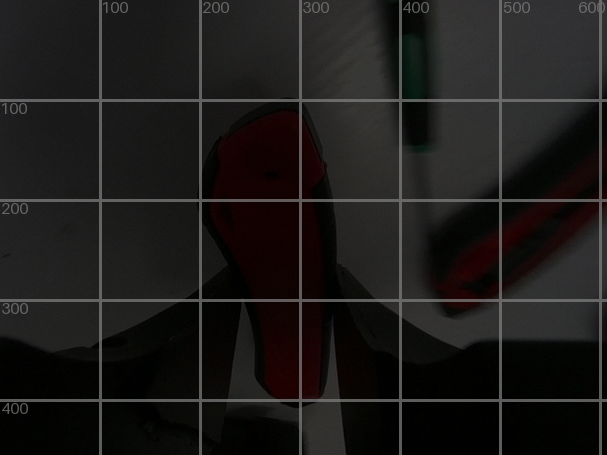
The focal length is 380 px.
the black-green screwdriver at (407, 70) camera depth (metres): 0.127
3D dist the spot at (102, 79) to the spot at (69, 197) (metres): 0.046
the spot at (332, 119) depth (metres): 0.137
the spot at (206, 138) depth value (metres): 0.136
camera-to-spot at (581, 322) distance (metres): 0.204
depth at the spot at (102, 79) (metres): 0.123
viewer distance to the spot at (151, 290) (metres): 0.165
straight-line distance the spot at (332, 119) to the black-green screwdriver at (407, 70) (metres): 0.030
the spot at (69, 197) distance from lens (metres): 0.141
